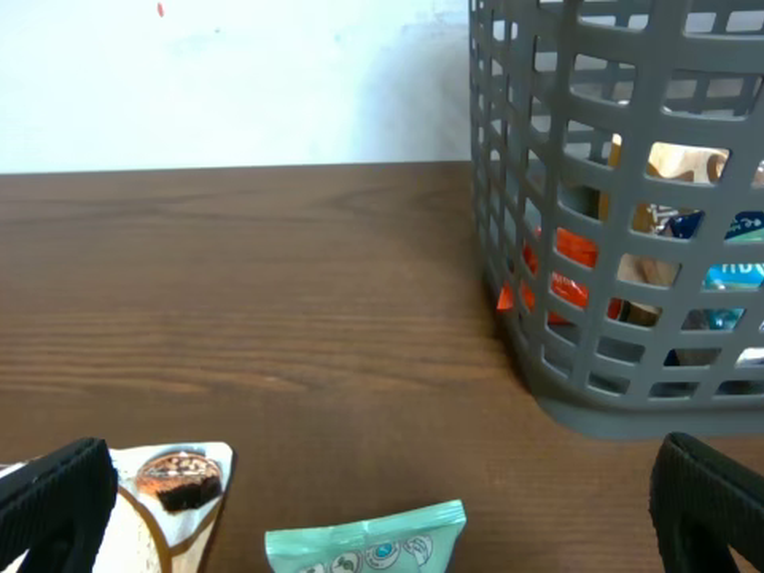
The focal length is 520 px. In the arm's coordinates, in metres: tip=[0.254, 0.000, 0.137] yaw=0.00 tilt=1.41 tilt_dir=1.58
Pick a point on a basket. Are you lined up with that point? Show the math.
Basket: at (723, 74)
Going straight down, the gripper lands: below the image
Offset right in the image ≈ 0.111 m
Offset up in the image ≈ 0.104 m
Image right, in the arm's axes = (cos(yaw), sin(yaw)) = (cos(0.00), sin(0.00)) = (1.000, 0.000)
Image up, in the arm's axes = (-sin(yaw), cos(yaw)) = (0.000, 1.000)
Move = offset right · image right + offset up · image up = 0.111 · (1.000, 0.000) + 0.104 · (0.000, 1.000) = (0.111, 0.104) m
Target = tip + move = (0.254, 0.000) + (0.111, 0.104) = (0.365, 0.104) m
Distance to move = √(0.111² + 0.104²) = 0.152 m
Lined up (within 0.02 m)? 0.152 ≥ 0.02, so no
